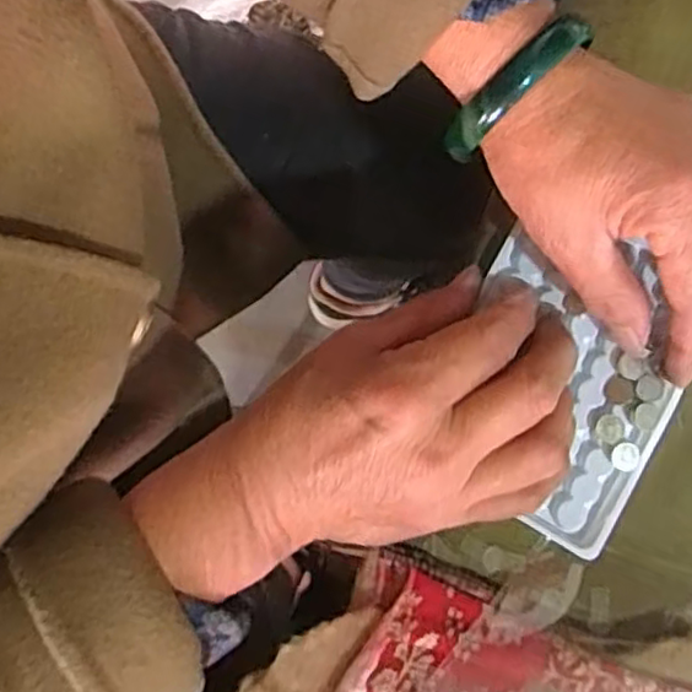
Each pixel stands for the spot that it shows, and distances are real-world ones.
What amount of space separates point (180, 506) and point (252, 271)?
198 millimetres

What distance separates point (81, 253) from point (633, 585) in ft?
0.797

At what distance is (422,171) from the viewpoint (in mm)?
446

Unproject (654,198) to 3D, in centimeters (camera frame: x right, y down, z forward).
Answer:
(10.2, -4.9, 24.3)

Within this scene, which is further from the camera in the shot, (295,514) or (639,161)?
(295,514)

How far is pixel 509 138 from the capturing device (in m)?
0.262

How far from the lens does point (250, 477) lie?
28.8cm

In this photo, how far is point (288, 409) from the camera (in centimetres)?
28.7

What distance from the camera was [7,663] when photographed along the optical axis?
260mm

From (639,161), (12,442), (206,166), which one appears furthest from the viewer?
(206,166)

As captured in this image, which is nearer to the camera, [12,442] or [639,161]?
[12,442]

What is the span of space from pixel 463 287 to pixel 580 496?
0.314 feet

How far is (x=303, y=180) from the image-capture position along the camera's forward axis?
47.2 cm

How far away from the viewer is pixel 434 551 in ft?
1.030

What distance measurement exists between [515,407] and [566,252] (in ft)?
0.196

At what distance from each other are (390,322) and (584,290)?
7.5 cm

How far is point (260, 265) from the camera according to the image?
0.456 m

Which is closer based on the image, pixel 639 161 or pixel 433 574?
pixel 639 161

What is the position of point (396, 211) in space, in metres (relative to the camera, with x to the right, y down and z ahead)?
(0.032, -0.083, 0.463)

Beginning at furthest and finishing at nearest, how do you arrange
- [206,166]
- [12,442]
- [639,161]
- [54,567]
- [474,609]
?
[206,166] → [474,609] → [54,567] → [639,161] → [12,442]

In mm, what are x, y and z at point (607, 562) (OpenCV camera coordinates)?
(105, 86, 310)

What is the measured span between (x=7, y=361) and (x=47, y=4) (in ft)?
0.319

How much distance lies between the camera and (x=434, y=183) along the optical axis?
1.463ft
